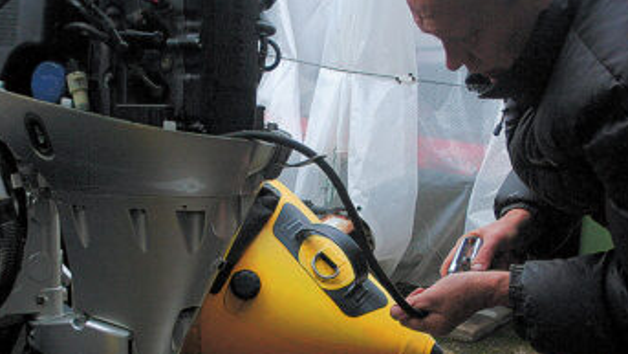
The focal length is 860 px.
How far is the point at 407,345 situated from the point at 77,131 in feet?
3.01

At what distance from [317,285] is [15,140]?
0.76m

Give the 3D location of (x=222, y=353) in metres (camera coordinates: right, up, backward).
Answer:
(-0.23, -0.44, -2.14)

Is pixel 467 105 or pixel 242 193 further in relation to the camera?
pixel 467 105

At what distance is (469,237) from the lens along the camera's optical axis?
195cm

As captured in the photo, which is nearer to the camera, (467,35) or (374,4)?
(467,35)

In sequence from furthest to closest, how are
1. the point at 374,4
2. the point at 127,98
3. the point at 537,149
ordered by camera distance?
the point at 374,4
the point at 127,98
the point at 537,149

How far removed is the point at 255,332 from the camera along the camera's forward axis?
2.09 meters

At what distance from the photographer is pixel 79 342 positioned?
1.91 metres

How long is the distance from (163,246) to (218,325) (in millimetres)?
336

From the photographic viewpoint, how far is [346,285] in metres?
2.05

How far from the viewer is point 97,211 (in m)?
1.84

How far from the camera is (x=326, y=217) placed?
2.39 m

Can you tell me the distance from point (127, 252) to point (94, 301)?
0.15 metres

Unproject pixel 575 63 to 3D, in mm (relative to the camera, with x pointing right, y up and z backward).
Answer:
(401, 174, -1332)

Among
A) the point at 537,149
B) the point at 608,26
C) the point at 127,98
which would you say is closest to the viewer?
the point at 608,26

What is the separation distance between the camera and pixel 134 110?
184 cm

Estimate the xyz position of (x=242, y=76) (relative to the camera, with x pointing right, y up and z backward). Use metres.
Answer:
(-0.16, 0.22, -1.93)

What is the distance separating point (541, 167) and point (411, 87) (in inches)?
121

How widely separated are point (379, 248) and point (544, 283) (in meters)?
3.05

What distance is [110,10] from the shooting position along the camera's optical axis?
1888mm

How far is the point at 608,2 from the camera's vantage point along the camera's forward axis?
1.33 meters

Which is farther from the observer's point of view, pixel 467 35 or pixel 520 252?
pixel 520 252
